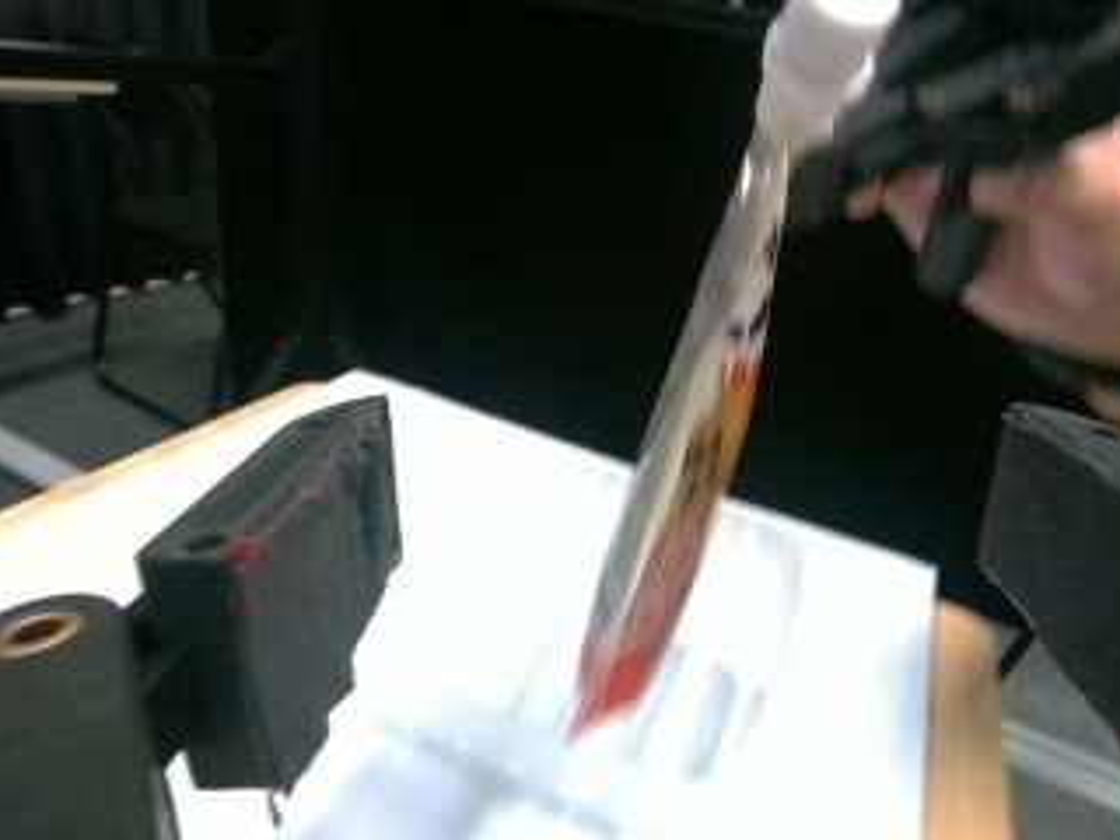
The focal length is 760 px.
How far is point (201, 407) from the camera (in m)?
1.762
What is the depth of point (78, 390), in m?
1.749
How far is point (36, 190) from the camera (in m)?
1.949
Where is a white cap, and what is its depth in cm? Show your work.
Position in the image: (827, 78)
Edge pixels: (763, 46), (867, 86)
Span in the image = sqrt((867 - 763)^2 + (86 - 46)^2) = 111 px
Physical span: about 2.9 cm
Depth = focal length * physical span / span in the image = 760 * 2.9 / 111 = 19.9 cm
